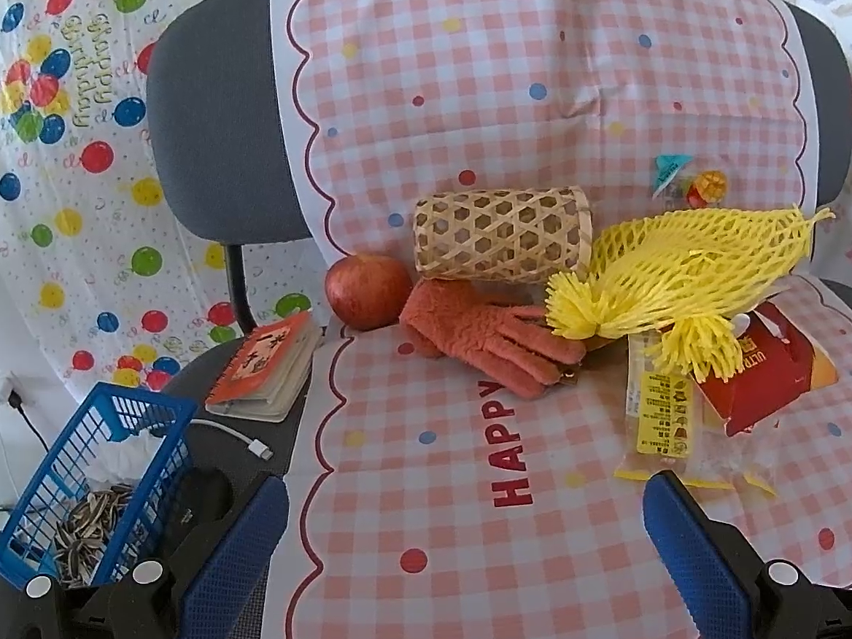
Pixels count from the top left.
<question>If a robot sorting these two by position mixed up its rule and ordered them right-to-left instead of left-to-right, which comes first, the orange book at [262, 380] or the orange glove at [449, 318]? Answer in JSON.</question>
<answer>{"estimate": "the orange glove"}</answer>
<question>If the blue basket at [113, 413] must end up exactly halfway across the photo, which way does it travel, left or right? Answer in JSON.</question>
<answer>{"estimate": "right"}</answer>
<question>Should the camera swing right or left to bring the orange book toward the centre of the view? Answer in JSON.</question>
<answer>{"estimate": "left"}</answer>
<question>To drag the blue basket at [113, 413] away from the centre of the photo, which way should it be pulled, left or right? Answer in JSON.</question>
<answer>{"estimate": "left"}</answer>
